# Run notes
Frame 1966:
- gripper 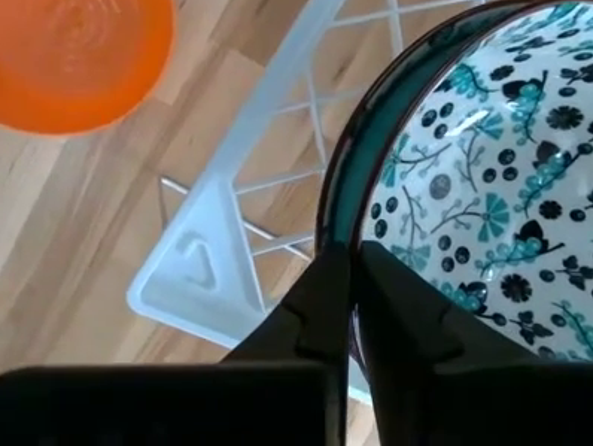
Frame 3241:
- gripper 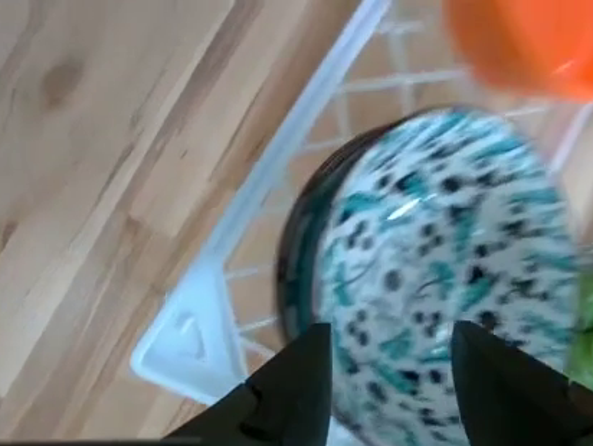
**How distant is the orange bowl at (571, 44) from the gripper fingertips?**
0.202 m

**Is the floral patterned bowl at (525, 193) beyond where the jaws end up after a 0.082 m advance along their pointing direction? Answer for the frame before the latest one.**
no

